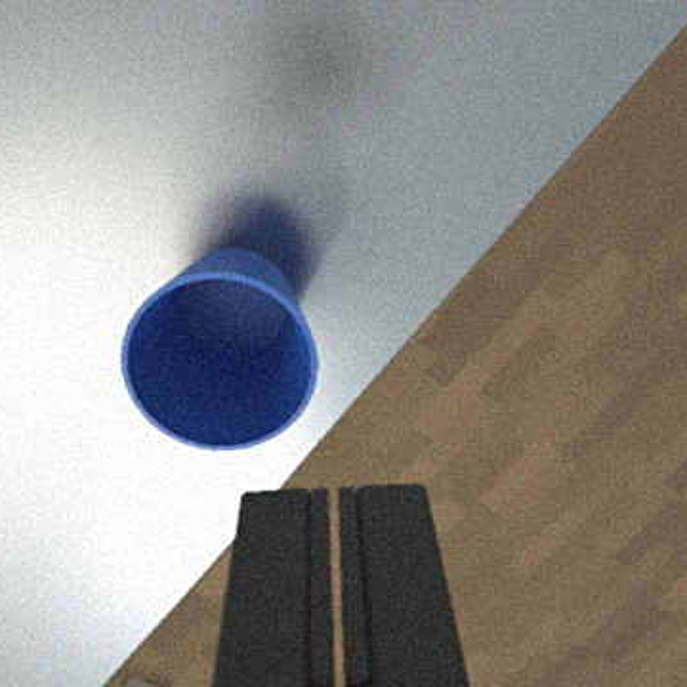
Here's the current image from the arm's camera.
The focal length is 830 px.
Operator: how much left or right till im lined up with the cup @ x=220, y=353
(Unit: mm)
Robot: left by 54
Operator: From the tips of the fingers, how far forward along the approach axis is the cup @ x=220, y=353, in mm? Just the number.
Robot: 316
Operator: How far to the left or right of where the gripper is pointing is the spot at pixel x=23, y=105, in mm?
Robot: left by 140
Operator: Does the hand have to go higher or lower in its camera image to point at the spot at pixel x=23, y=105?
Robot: up
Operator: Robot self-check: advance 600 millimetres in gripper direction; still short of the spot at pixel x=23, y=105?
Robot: No
